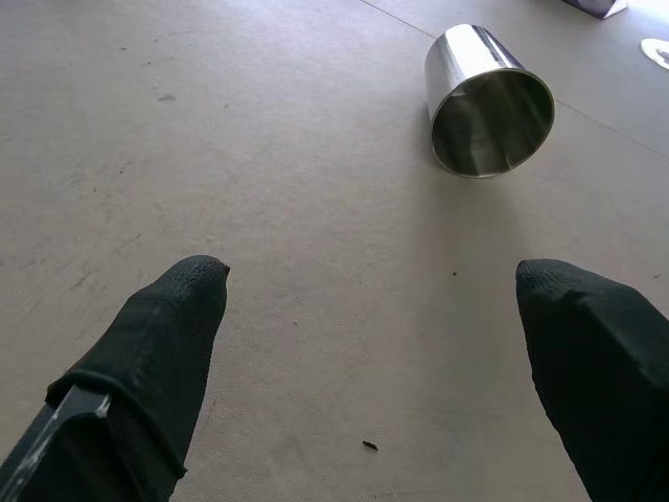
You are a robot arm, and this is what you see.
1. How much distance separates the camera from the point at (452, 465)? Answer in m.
about 0.122 m
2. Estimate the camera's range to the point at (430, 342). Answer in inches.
about 5.8 in
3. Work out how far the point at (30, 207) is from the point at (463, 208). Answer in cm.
about 18.4 cm
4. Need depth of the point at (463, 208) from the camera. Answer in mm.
about 202 mm
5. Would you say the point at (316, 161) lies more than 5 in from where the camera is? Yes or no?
yes
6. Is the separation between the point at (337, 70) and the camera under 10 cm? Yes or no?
no
